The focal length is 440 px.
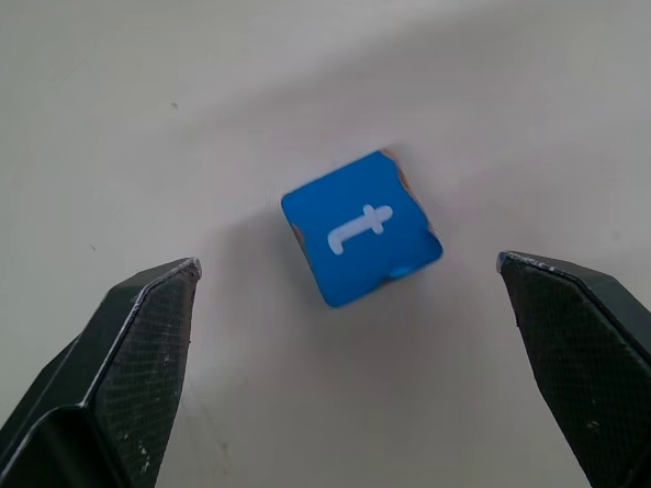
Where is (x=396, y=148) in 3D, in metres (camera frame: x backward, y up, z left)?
(-0.120, 0.026, -0.020)

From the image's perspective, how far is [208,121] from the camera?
0.125 metres

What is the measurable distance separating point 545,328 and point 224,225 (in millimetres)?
82

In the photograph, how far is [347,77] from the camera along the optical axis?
125mm

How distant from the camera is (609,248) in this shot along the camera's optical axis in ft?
0.366

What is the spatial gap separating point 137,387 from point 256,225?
0.061 meters

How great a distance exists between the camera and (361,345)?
109 mm

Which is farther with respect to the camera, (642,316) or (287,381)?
(287,381)

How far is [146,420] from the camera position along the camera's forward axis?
0.068 m

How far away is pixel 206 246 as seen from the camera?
0.119 meters

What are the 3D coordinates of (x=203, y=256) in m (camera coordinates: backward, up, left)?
(-0.118, -0.003, 0.033)

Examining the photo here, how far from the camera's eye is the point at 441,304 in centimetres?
10.8

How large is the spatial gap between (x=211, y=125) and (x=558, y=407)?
10.9 cm

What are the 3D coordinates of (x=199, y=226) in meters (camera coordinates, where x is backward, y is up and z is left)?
(-0.120, 0.005, 0.035)

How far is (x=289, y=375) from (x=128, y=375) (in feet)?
0.171

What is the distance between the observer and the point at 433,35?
0.126m

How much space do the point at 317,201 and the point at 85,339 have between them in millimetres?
63

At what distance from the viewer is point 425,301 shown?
4.28 inches

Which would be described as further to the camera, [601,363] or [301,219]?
[301,219]

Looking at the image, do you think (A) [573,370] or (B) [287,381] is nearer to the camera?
(A) [573,370]

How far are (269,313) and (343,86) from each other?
6.8 centimetres
